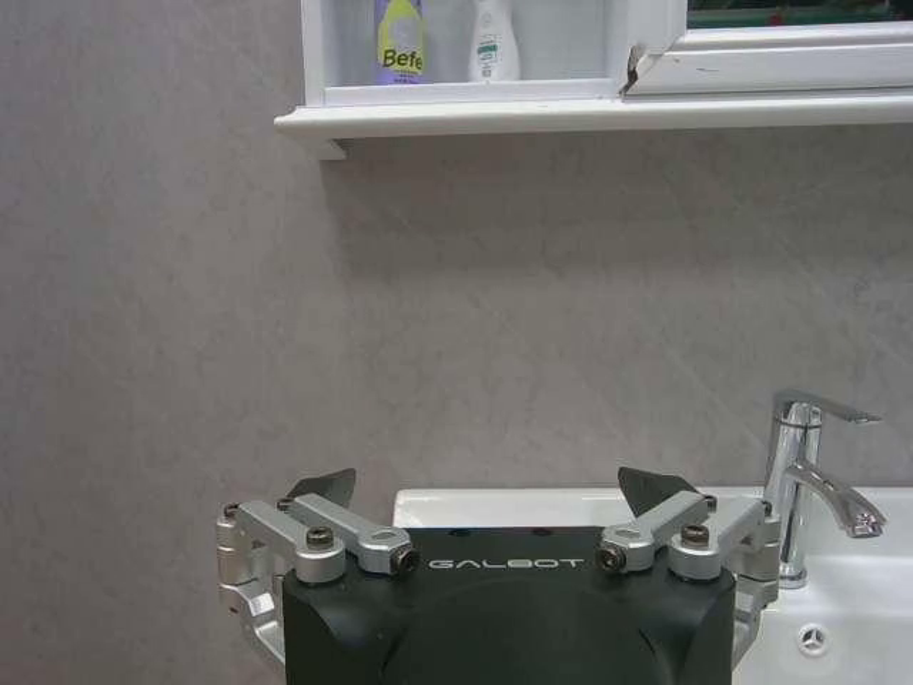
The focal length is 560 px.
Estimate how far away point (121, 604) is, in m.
0.672
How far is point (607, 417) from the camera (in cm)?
61.2
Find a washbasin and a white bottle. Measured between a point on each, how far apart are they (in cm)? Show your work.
Washbasin: at (838, 631), depth ≈ 50.2 cm
White bottle: at (495, 56), depth ≈ 50.1 cm
Difference across the image ≈ 60.3 cm
Depth difference = 50.2 − 50.1 = 0.1 cm
Total distance = √(difference across the image² + depth difference²) = √(60.3² + 0.1²) = 60.3 cm
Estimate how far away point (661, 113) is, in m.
0.459
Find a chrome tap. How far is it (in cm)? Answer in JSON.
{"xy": [793, 474], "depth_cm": 51.3}
